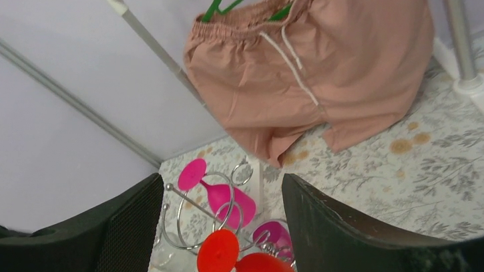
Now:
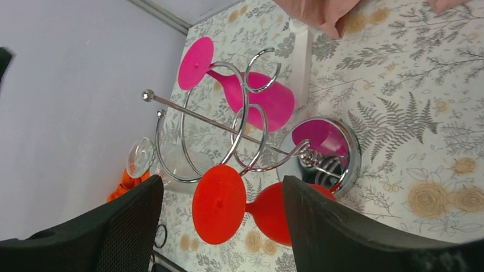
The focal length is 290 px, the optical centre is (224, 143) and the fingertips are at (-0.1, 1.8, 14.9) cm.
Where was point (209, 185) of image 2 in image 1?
[212, 243]
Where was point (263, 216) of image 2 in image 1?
out of view
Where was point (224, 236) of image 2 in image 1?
out of view
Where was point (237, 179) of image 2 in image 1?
[233, 239]
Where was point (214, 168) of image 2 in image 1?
[214, 234]
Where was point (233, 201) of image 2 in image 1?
[228, 255]
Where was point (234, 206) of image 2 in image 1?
[229, 259]
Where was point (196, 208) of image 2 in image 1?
[200, 258]
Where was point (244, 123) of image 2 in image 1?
[229, 212]
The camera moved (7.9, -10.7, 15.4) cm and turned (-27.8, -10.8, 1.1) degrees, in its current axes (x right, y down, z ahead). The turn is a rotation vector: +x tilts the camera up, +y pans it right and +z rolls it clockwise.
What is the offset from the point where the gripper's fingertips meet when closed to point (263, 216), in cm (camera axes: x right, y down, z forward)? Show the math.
Same point in image 1: out of view, so can't triangulate
Estimated depth ≈ 32.0 cm
Right of the camera = (x − centre x) × depth / focal length = (263 − 224) × 32.0 / 290 = 4.3 cm
Down from the camera = (y − centre y) × depth / focal length = (216 − 143) × 32.0 / 290 = 8.1 cm
Offset = (right, down, depth) − fingertips = (4.3, 8.1, 32.0) − (-0.1, 1.8, 14.9) = (4.4, 6.3, 17.1) cm
Between the fingers? no
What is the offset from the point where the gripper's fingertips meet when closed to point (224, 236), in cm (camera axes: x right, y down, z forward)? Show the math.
Same point in image 1: out of view, so can't triangulate
Estimated depth ≈ 25.6 cm
Right of the camera = (x − centre x) × depth / focal length = (224 − 224) × 25.6 / 290 = 0.0 cm
Down from the camera = (y − centre y) × depth / focal length = (236 − 143) × 25.6 / 290 = 8.2 cm
Offset = (right, down, depth) − fingertips = (0.0, 8.2, 25.6) − (-0.1, 1.8, 14.9) = (0.1, 6.4, 10.7) cm
Between the fingers? no
